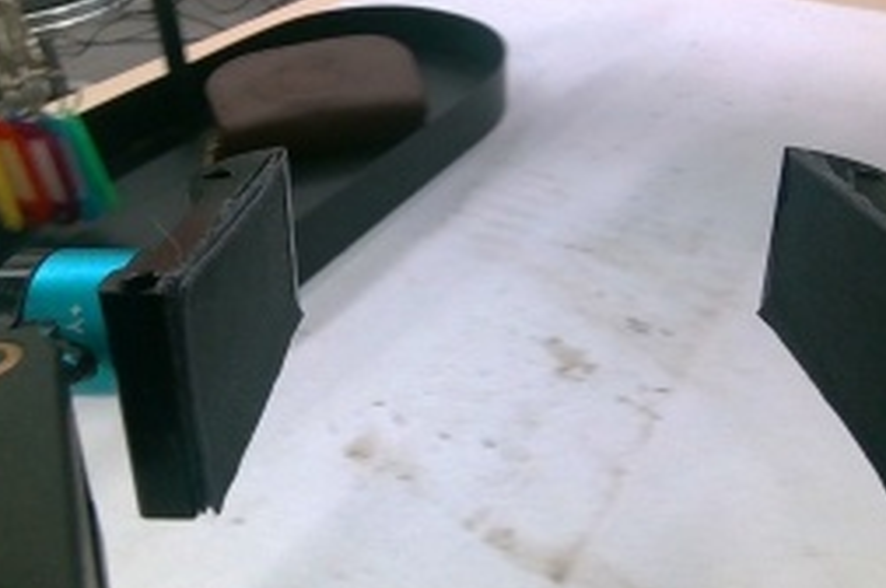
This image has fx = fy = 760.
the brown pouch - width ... 10 cm
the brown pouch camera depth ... 37 cm
